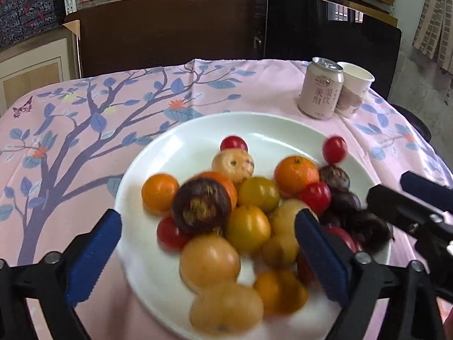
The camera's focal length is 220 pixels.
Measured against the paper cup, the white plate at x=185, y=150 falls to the left in the image.
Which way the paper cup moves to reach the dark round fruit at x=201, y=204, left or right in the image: left.
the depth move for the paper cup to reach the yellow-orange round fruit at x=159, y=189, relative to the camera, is closer
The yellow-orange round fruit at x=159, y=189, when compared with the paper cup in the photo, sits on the left.
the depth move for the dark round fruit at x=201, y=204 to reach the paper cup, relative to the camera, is farther
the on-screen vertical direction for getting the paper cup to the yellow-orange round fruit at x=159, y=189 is down
